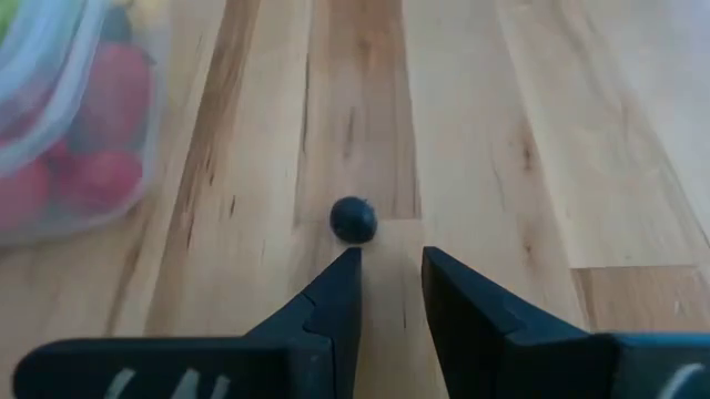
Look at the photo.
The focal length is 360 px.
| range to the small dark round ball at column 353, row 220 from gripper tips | 2.0 centimeters |
